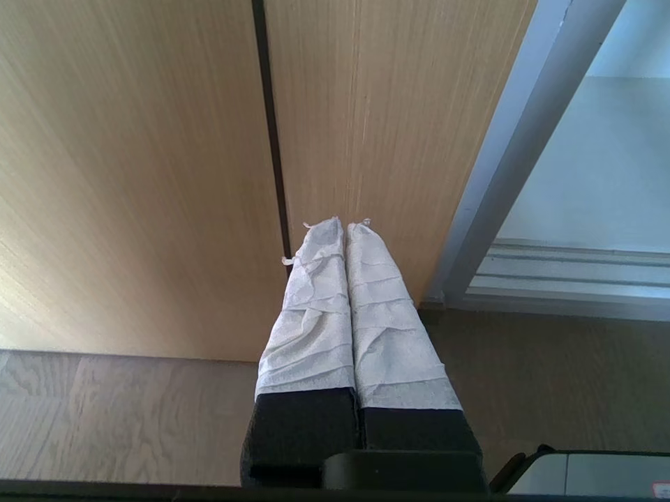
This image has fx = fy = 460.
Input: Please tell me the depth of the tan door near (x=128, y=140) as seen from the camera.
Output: 13.6 in
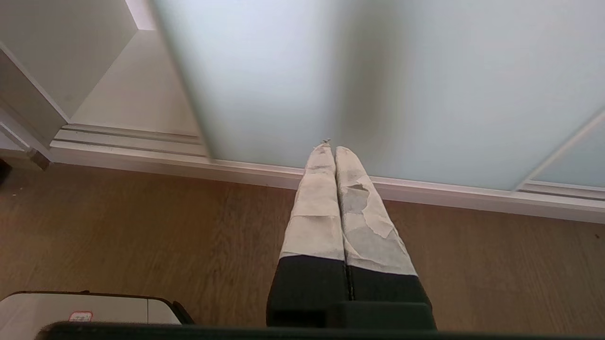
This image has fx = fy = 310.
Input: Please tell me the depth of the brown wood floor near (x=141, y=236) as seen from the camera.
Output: 30.2 in
